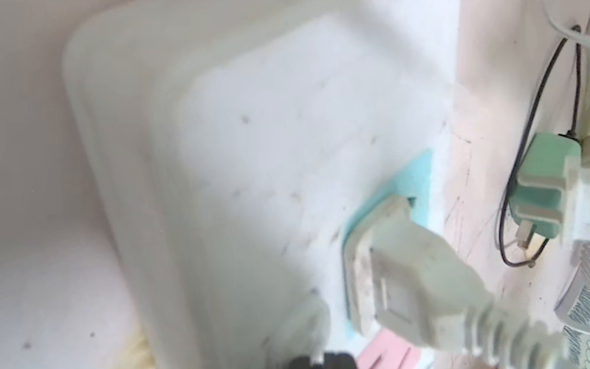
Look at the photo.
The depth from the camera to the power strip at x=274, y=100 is 7.2 cm.
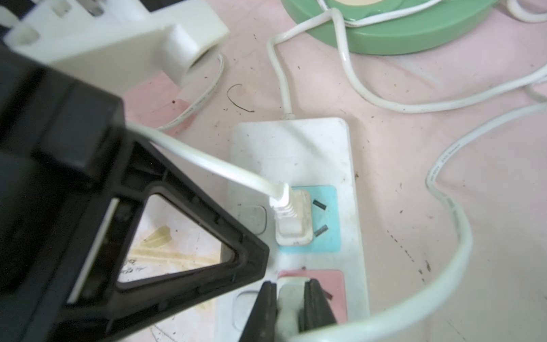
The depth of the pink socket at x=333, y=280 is 13.4 cm.
